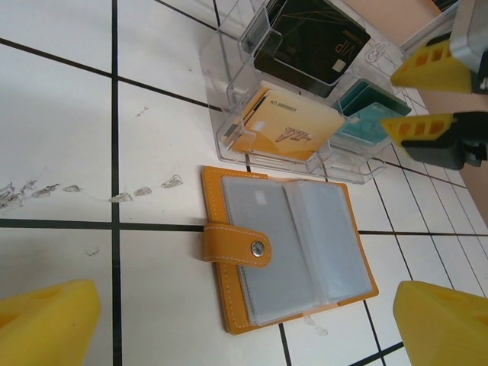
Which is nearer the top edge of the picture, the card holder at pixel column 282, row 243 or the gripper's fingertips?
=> The card holder at pixel column 282, row 243 is closer to the top edge than the gripper's fingertips.
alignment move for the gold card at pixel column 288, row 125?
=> The offset is 3.3 cm right and 1.1 cm up.
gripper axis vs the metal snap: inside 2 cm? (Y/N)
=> N.
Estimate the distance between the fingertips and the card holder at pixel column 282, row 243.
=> 11.6 cm in a straight line.
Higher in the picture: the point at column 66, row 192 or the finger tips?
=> The point at column 66, row 192 is higher in the picture.
